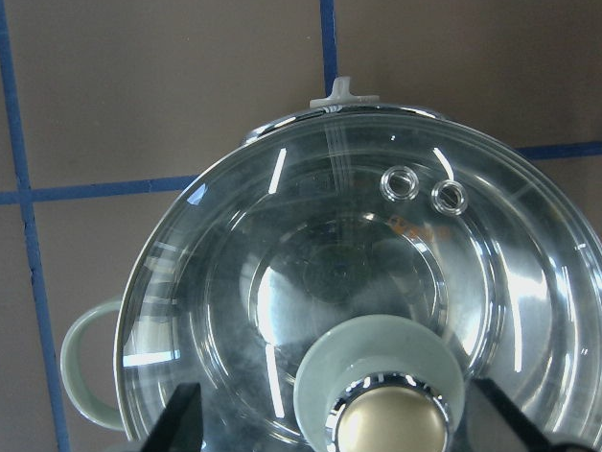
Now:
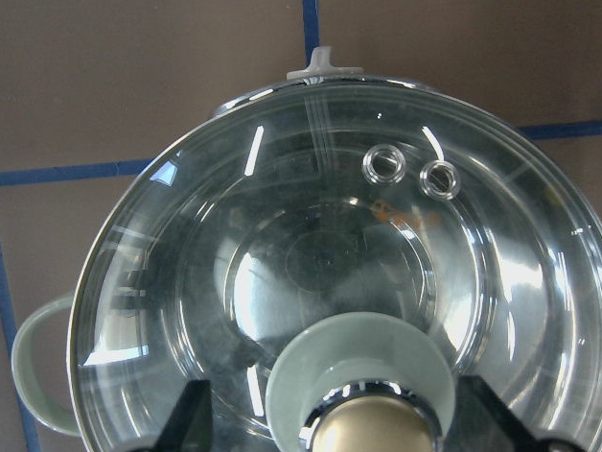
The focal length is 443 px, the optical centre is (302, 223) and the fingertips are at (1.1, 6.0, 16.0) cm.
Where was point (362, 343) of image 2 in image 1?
[381, 341]
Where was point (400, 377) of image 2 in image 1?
[415, 371]
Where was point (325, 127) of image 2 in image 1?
[343, 149]
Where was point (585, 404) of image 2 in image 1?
[586, 411]
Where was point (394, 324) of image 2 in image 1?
[409, 326]
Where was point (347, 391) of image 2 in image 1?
[367, 383]
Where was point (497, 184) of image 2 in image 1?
[502, 202]
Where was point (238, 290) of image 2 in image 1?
[261, 299]
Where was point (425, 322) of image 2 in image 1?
[437, 330]
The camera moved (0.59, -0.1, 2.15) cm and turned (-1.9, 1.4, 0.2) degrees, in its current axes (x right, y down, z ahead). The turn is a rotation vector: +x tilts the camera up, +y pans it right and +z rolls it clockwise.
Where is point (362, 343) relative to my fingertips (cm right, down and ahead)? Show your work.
Same point in image 1: (381, 341)
Lens distortion: small
Corrected for the turn = (381, 341) rotated by (1.9, -1.4, -0.2) degrees = (370, 325)
Shift in y = 325 − 343 = -18 px
Pixels from centre = 325 − 223 = 102 px
Depth = (focal length × move down − pixels from centre × move ahead) / shift = (443 × (-0.1) − 102 × 2.15) / (-18) = (-44.3 − 219.3) / (-18) = -263.6 / (-18) = 14.6 cm
Right of the camera = (x − centre x) × depth / focal length = (362 − 302) × 14.6 / 443 = 2.0 cm
Down from the camera = (y − centre y) × depth / focal length = (343 − 223) × 14.6 / 443 = 4.0 cm
Offset = (right, down, depth) − fingertips = (2.0, 4.0, 14.6) − (1.1, 6.0, 16.0) = (0.9, -2.0, -1.4) cm
Between the fingers? no
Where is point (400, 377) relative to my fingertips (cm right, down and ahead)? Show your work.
Same point in image 1: (415, 371)
Lens distortion: small
Corrected for the turn = (415, 371) rotated by (1.9, -1.4, -0.2) degrees = (403, 354)
Shift in y = 354 − 377 = -23 px
Pixels from centre = 354 − 223 = 131 px
Depth = (focal length × move down − pixels from centre × move ahead) / shift = (443 × (-0.1) − 131 × 2.15) / (-23) = (-44.3 − 281.65) / (-23) = -325.95 / (-23) = 14.2 cm
Right of the camera = (x − centre x) × depth / focal length = (400 − 302) × 14.2 / 443 = 3.1 cm
Down from the camera = (y − centre y) × depth / focal length = (377 − 223) × 14.2 / 443 = 4.9 cm
Offset = (right, down, depth) − fingertips = (3.1, 4.9, 14.2) − (1.1, 6.0, 16.0) = (2.0, -1.1, -1.8) cm
Between the fingers? maybe
